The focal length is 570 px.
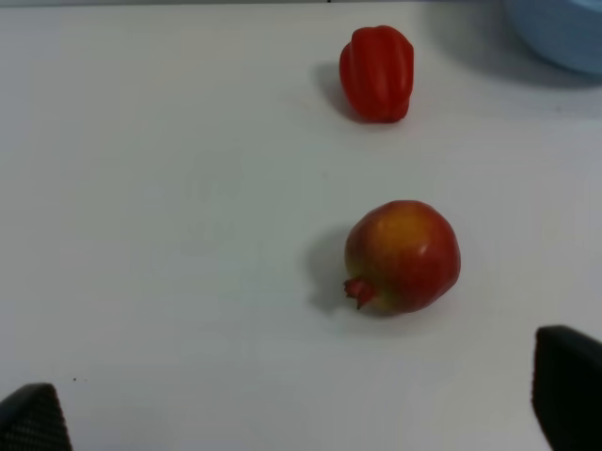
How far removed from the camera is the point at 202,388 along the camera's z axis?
382mm

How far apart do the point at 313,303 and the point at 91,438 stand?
0.171 m

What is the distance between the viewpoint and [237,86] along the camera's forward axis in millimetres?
575

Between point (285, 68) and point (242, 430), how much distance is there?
14.56 inches

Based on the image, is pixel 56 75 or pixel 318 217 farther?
pixel 56 75

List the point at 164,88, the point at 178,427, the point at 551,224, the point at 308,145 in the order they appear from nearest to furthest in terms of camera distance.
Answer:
the point at 178,427
the point at 551,224
the point at 308,145
the point at 164,88

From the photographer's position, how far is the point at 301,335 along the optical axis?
40.5cm

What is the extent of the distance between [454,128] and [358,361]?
253mm

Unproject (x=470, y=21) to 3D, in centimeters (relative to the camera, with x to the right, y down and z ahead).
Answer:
(18.7, -22.1, 63.4)

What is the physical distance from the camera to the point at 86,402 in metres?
0.378

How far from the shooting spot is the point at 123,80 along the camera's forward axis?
58.3cm

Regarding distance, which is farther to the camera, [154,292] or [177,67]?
[177,67]

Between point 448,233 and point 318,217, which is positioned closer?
point 448,233

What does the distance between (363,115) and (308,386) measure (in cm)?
26.0

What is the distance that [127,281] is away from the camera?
0.435m

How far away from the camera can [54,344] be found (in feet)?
1.326

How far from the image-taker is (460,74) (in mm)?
580

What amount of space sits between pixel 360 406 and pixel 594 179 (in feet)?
0.943

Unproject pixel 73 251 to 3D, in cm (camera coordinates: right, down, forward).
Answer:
(-17.8, 2.3, 45.4)

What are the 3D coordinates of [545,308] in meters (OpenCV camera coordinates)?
(0.176, 0.062, 0.416)

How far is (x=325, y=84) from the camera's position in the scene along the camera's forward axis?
575 millimetres

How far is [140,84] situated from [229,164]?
14.9cm

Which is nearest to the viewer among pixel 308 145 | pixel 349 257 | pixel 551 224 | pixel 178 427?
pixel 178 427
